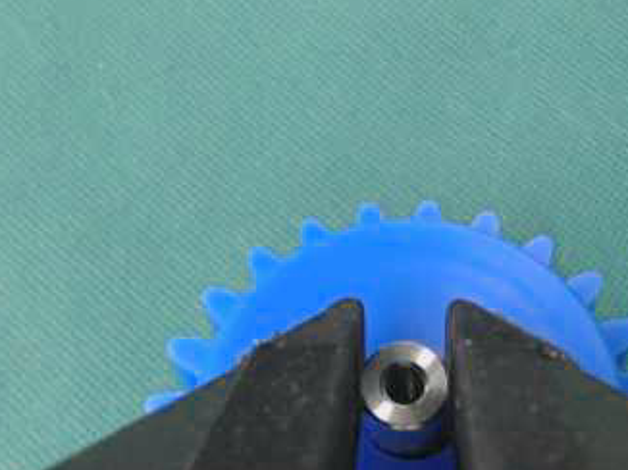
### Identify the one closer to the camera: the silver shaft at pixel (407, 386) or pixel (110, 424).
The silver shaft at pixel (407, 386).

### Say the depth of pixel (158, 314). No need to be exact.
Around 9 inches.

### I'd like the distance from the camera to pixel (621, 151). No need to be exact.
Around 9 inches.

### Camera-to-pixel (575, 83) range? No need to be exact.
Around 10 inches.

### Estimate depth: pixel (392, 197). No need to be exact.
Around 9 inches.

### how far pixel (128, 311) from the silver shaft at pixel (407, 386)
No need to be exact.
Around 4 inches.

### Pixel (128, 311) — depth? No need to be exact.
Around 9 inches.

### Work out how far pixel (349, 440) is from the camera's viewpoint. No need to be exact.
Around 5 inches.

